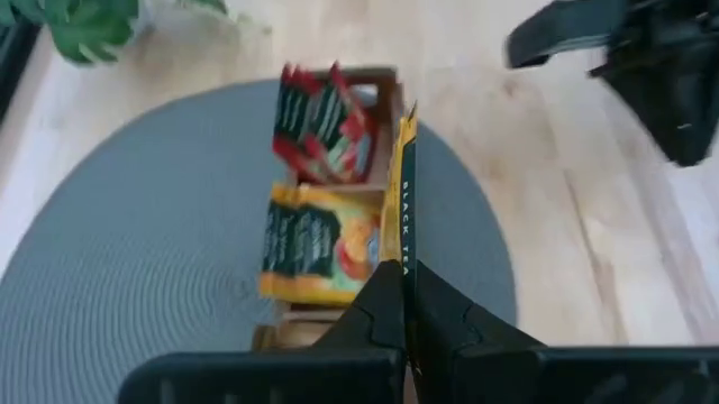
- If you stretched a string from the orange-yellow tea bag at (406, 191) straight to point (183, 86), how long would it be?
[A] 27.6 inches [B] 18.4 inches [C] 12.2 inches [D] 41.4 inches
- [C] 12.2 inches
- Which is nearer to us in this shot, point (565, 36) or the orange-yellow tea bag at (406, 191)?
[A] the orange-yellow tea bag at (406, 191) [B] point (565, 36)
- [A] the orange-yellow tea bag at (406, 191)
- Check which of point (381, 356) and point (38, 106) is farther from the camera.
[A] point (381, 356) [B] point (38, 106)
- [B] point (38, 106)
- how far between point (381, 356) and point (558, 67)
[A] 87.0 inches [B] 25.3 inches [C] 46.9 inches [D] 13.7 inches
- [D] 13.7 inches
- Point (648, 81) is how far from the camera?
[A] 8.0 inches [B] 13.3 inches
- [A] 8.0 inches
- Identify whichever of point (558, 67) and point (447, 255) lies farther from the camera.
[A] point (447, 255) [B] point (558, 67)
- [B] point (558, 67)
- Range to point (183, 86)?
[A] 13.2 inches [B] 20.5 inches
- [A] 13.2 inches
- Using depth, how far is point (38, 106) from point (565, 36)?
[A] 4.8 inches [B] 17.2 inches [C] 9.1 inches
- [B] 17.2 inches
